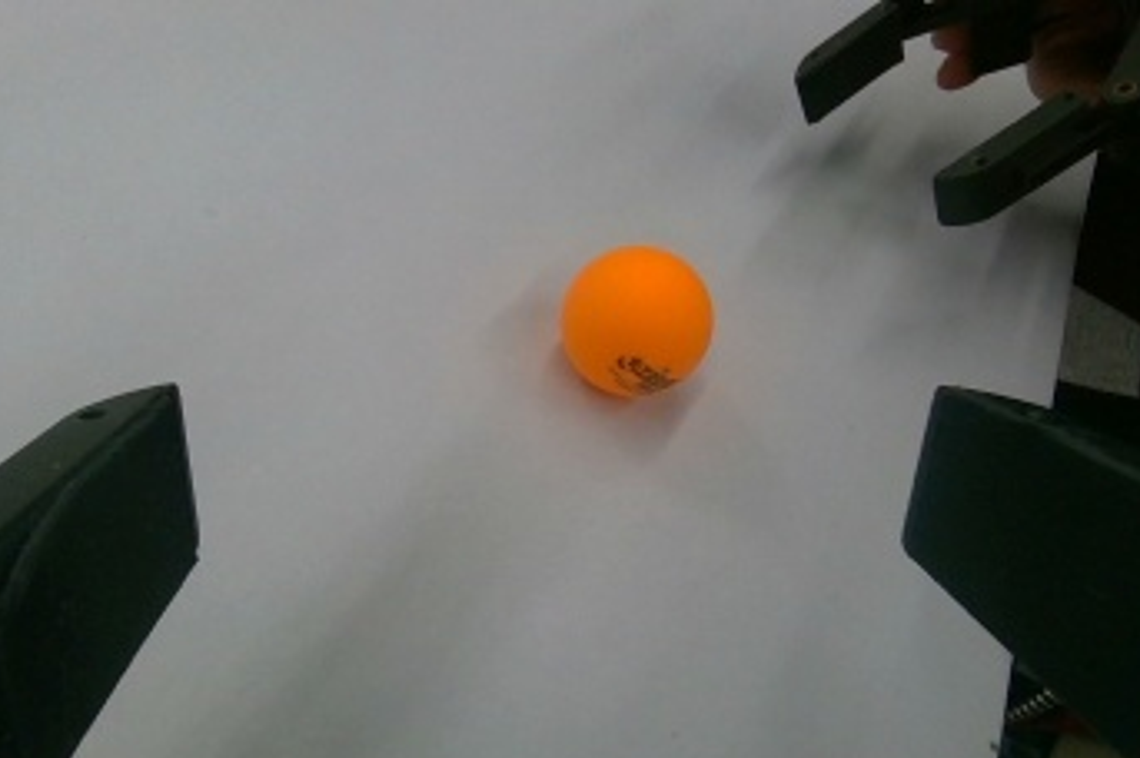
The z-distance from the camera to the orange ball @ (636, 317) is 17.9 cm.
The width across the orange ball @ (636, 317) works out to 3.8 cm.
